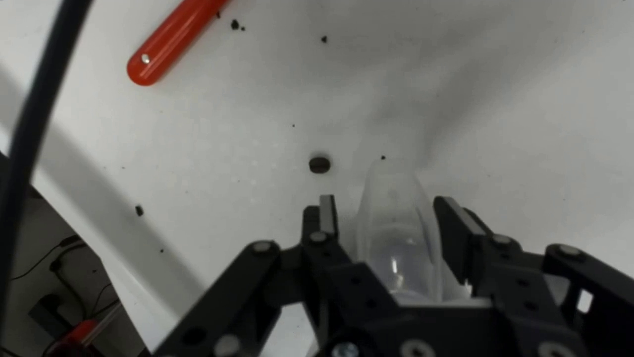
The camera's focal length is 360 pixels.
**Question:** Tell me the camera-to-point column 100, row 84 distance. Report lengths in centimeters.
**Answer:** 20.8

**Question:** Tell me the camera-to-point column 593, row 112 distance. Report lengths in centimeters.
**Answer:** 18.2

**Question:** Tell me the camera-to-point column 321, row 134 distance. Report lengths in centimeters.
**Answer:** 20.0

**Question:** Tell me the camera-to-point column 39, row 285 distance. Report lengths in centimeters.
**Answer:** 121.6

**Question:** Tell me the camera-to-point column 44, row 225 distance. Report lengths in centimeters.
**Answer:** 115.9

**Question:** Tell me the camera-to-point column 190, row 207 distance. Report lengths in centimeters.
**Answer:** 22.2

